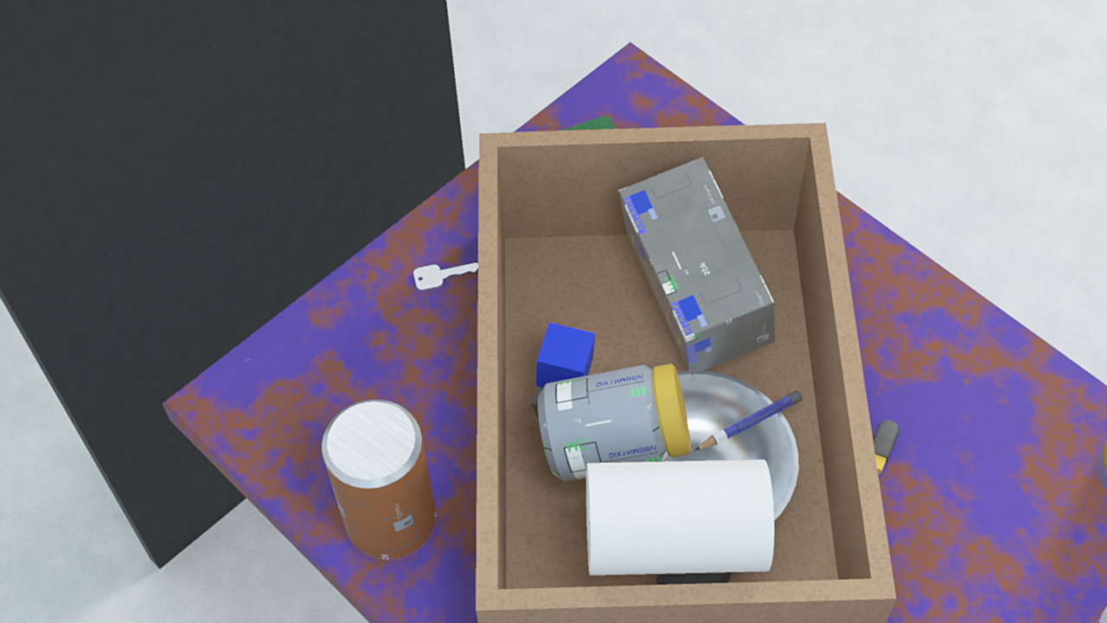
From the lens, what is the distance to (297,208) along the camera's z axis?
1669 mm

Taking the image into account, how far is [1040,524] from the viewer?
1.136m

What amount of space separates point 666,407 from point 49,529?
1.161 meters

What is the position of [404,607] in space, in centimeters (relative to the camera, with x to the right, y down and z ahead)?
(-10.5, 20.8, 111.3)

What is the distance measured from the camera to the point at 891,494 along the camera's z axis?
3.778 ft

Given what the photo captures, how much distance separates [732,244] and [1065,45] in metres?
1.419

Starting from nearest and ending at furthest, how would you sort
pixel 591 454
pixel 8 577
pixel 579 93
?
pixel 591 454 < pixel 579 93 < pixel 8 577

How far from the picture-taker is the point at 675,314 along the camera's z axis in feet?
3.627

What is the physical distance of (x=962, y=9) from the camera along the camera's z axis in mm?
2388

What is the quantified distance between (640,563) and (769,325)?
0.239 m

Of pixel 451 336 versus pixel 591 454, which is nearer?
pixel 591 454

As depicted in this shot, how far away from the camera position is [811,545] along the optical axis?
3.701 ft

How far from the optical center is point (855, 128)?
89.30 inches

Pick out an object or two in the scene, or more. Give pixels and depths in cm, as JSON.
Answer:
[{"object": "box", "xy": [698, 266], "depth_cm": 111.8}, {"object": "mug", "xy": [679, 517], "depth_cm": 96.0}]

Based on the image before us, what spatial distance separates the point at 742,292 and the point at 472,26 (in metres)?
1.377

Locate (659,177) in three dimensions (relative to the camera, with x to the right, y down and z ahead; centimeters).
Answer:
(7.7, -9.7, 115.0)

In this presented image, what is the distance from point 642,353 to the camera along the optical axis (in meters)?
1.218

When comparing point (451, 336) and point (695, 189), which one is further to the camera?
point (451, 336)
